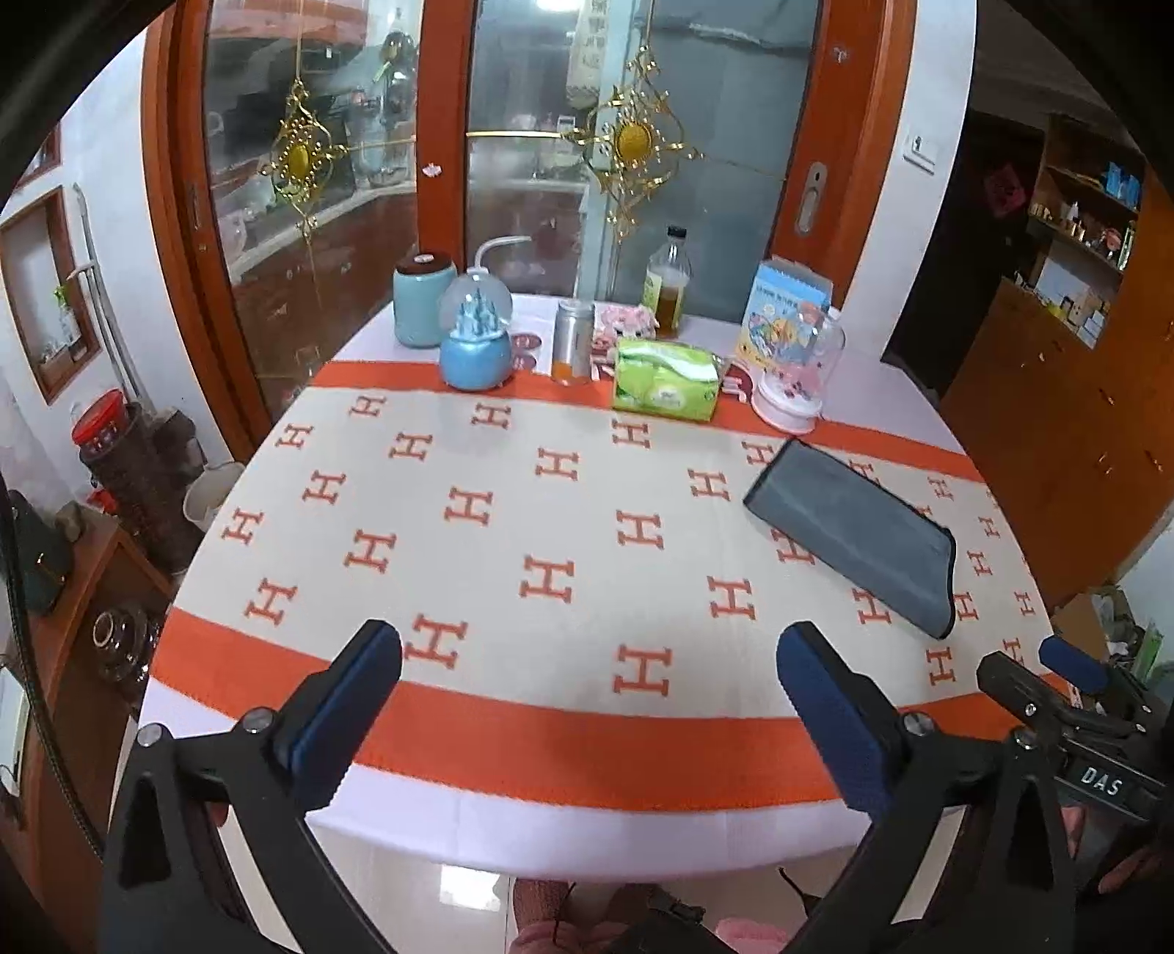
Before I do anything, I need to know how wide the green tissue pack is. Close to 133 mm.
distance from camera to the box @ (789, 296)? Estimated at 615 mm.
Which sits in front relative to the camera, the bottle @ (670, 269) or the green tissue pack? Closer: the green tissue pack
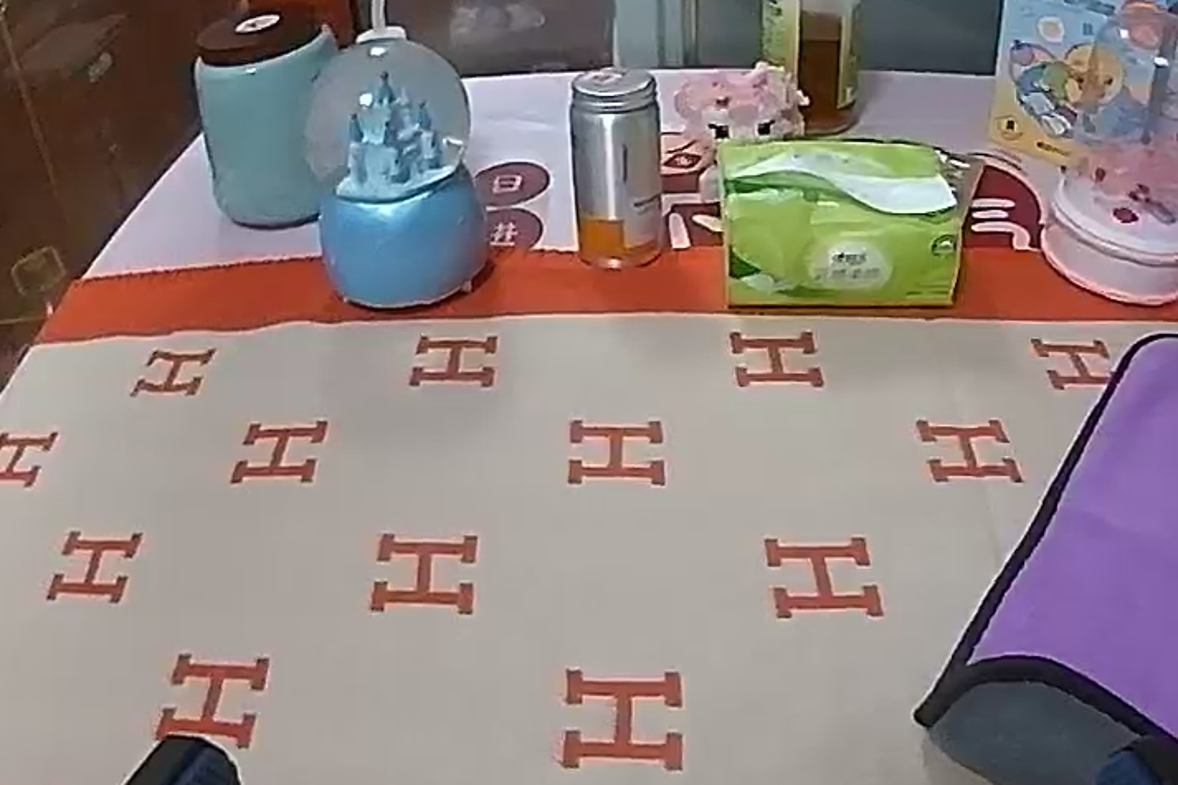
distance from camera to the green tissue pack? Estimated at 536 mm.
